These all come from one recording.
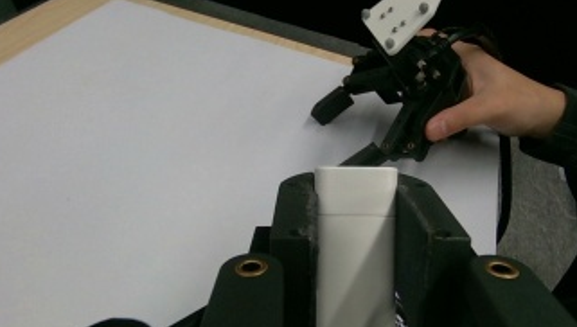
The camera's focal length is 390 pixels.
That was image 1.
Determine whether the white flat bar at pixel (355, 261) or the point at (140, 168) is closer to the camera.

The white flat bar at pixel (355, 261).

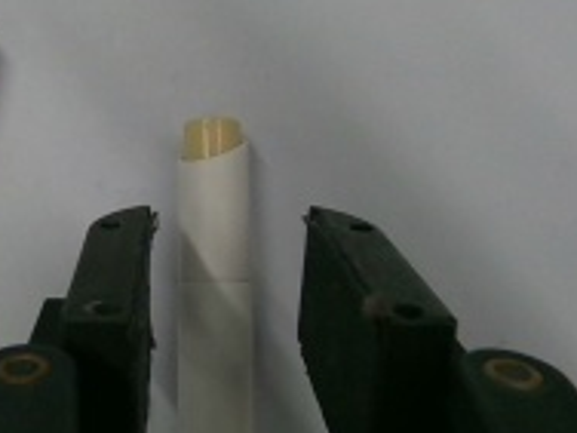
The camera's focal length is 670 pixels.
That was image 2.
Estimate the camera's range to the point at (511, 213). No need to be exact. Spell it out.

Fourteen centimetres.

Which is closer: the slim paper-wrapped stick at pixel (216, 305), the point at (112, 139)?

The slim paper-wrapped stick at pixel (216, 305).

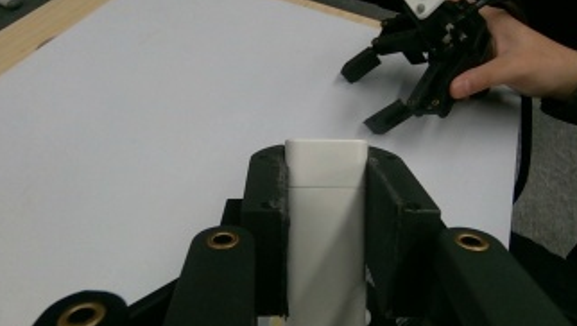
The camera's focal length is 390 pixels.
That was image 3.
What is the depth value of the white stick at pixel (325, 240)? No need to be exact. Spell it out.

Nine centimetres.

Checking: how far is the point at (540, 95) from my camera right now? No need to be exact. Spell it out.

Thirty-six centimetres.

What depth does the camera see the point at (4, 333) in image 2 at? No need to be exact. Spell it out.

Eleven centimetres.

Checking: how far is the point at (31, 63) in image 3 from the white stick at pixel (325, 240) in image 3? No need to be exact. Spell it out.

Forty-four centimetres.

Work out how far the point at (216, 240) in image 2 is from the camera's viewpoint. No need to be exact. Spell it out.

Nine centimetres.

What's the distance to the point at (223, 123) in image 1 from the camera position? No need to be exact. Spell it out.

Thirty-nine centimetres.

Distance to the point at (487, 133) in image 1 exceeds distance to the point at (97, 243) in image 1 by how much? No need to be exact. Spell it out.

Eleven centimetres.

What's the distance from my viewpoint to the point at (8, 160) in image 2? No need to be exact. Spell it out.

Twelve centimetres.

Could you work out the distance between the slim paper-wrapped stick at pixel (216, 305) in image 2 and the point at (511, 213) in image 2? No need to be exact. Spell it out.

Seven centimetres.

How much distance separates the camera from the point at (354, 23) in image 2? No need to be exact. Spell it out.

Fourteen centimetres.

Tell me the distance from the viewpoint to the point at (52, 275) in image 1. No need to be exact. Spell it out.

Twenty-seven centimetres.

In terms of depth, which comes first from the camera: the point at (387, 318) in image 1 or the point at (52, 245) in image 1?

The point at (387, 318) in image 1.

